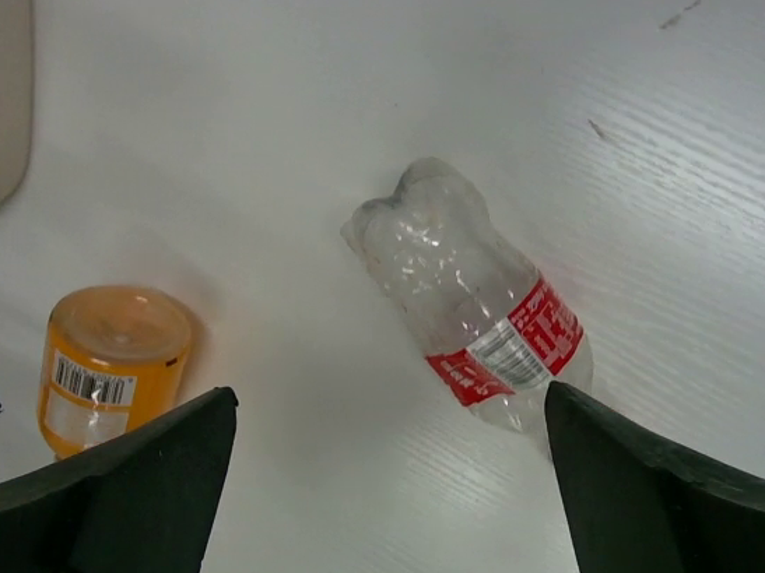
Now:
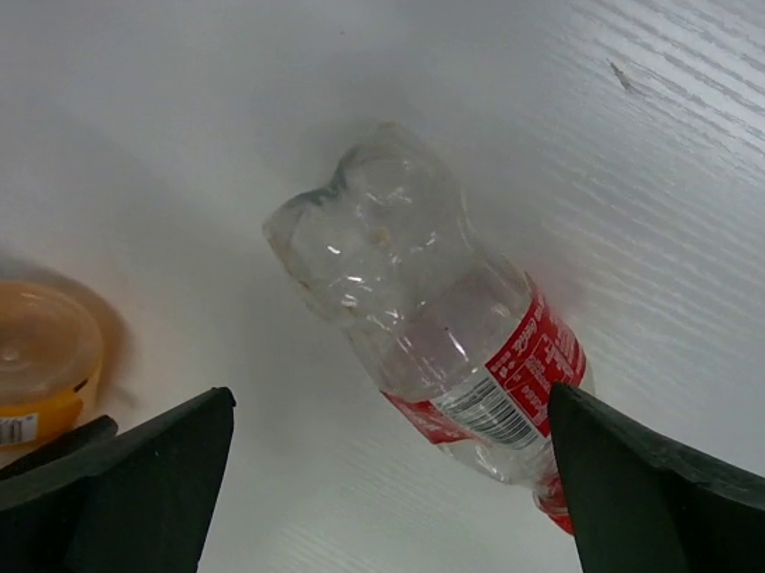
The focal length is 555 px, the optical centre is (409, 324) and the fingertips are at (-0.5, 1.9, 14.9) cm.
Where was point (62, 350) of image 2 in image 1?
[159, 337]
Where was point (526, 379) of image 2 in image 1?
[537, 330]
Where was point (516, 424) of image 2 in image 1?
[532, 364]
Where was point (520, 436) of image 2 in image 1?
[535, 374]
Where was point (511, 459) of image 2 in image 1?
[528, 402]
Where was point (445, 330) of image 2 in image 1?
[475, 295]
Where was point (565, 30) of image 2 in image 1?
[555, 98]
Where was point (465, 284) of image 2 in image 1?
[489, 263]
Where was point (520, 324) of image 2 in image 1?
[532, 291]
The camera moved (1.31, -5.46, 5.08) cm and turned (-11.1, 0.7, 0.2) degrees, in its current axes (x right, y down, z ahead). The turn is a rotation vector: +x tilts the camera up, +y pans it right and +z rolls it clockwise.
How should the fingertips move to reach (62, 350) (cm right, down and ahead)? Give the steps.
In image 1: (159, 337)
Lens distortion: small
With the camera's turn undone = (159, 337) rotated by (11.1, -0.7, -0.2) degrees = (147, 229)
Disparity in y = 229 − 350 = -121 px
Pixels from centre = 229 − 324 = -95 px
Depth = (focal length × move down − pixels from centre × move ahead) / disparity = (555 × (-5.46) − (-95) × 5.08) / (-121) = (-3030.3 − (-482.6)) / (-121) = -2547.7 / (-121) = 21.1 cm
Right of the camera ≈ -13.4 cm
Down from the camera ≈ 1.0 cm
From the fingertips = (right, down, depth) − fingertips = (-13.4, 1.0, 21.1) − (-0.5, 1.9, 14.9) = (-12.9, -0.9, 6.2) cm
Would the fingertips close on that exact spot? no
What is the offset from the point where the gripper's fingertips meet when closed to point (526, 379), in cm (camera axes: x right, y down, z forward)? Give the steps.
In image 1: (537, 330)
Lens distortion: small
With the camera's turn undone = (537, 330) rotated by (11.1, -0.7, -0.2) degrees = (532, 221)
Disparity in y = 221 − 379 = -158 px
Pixels from centre = 221 − 324 = -103 px
Depth = (focal length × move down − pixels from centre × move ahead) / disparity = (555 × (-5.46) − (-103) × 5.08) / (-158) = (-3030.3 − (-523.24)) / (-158) = -2507.06 / (-158) = 15.9 cm
Right of the camera = (x − centre x) × depth / focal length = (526 − 409) × 15.9 / 555 = 3.4 cm
Down from the camera = (y − centre y) × depth / focal length = (379 − 324) × 15.9 / 555 = 1.6 cm
From the fingertips = (right, down, depth) − fingertips = (3.4, 1.6, 15.9) − (-0.5, 1.9, 14.9) = (3.9, -0.3, 1.0) cm
Would the fingertips close on that exact spot? maybe
